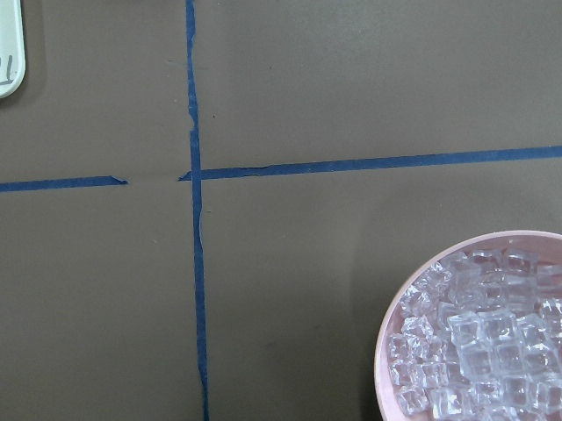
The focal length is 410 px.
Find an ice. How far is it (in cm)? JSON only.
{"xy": [413, 399], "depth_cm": 33.0}
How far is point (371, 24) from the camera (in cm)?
39.0
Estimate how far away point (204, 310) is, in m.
0.408
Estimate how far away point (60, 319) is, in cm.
42.9
